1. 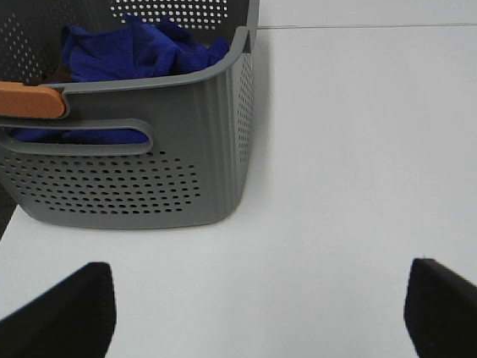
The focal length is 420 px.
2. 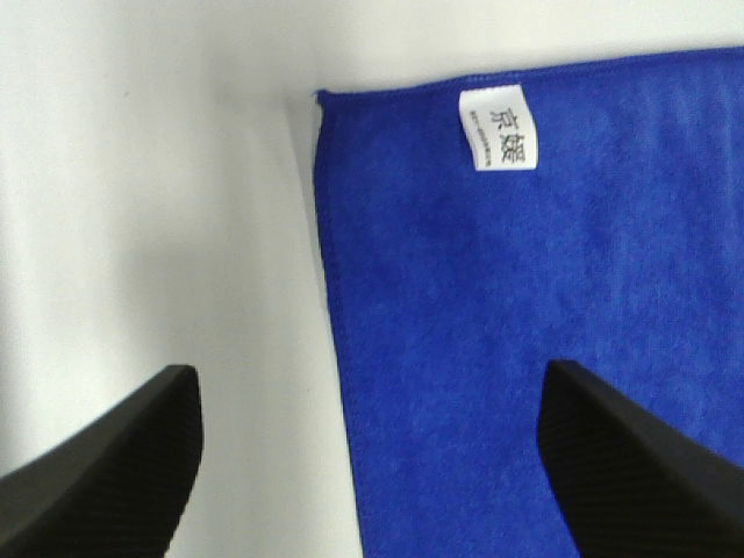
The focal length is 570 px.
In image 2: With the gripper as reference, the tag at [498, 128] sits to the right.
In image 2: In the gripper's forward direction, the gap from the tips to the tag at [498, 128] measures 113mm.
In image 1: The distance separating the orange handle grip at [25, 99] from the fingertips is 243mm.
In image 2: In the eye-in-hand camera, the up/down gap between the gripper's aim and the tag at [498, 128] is 40mm up.
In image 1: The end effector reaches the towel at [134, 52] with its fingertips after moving 126mm to the left, 42mm up and 361mm forward.
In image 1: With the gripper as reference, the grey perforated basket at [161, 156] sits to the left.
